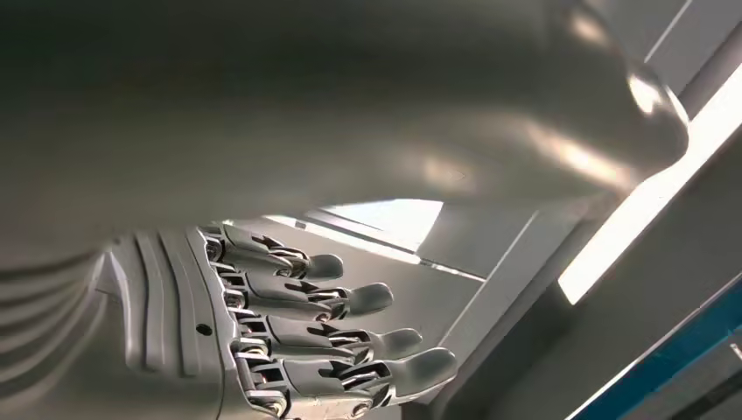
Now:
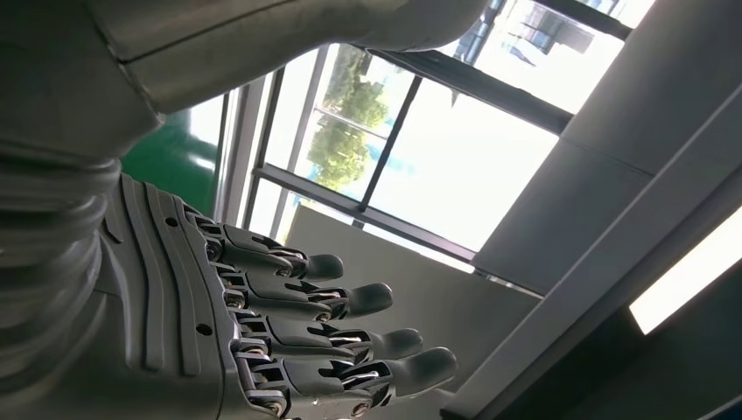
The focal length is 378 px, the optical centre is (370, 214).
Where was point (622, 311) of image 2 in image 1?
[553, 285]
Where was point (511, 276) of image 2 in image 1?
[454, 263]
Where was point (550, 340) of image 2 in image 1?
[494, 320]
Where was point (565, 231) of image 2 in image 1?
[499, 216]
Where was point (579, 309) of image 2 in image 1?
[517, 288]
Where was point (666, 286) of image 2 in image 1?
[586, 259]
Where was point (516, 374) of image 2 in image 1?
[466, 355]
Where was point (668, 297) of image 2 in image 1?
[588, 269]
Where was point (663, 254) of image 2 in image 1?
[585, 230]
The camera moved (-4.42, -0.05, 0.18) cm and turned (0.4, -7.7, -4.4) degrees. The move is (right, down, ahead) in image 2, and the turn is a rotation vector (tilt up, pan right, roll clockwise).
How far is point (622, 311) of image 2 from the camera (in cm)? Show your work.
Match in image 1: (553, 285)
Lens distortion: small
Without the rotation = (553, 285) rotated by (-0.4, 7.7, 4.4) degrees = (614, 310)
Parallax in x = 614 - 622 = -8 px, too small to triangulate
Estimated depth ≈ 208.4 cm
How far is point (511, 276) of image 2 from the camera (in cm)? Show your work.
Match in image 1: (454, 263)
Lens distortion: small
Without the rotation = (454, 263) rotated by (-0.4, 7.7, 4.4) degrees = (505, 276)
Parallax in x = 505 - 511 = -6 px, too small to triangulate
Estimated depth ≈ 240.3 cm
